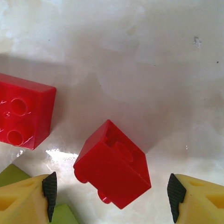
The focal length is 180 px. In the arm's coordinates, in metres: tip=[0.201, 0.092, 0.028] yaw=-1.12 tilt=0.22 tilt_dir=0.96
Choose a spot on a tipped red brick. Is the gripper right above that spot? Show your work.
Tipped red brick: pixel (113, 170)
Where the gripper would land: (111, 183)
Gap right in the image: about 0.002 m
Gap up in the image: about 0.013 m
Image right, in the arm's axes = (cos(yaw), sin(yaw)) = (cos(-1.12), sin(-1.12)) = (0.436, -0.900)
Image up, in the arm's axes = (-sin(yaw), cos(yaw)) = (0.900, 0.436)
Move = gap right * image right + gap up * image up = 0.002 * (0.436, -0.900) + 0.013 * (0.900, 0.436) = (0.013, 0.004) m
Target = tip + move = (0.201, 0.092) + (0.013, 0.004) = (0.214, 0.096) m
Length of the move = sqrt(0.013^2 + 0.004^2) = 0.014 m
Lined up (within 0.02 m)? 0.014 < 0.02, so yes
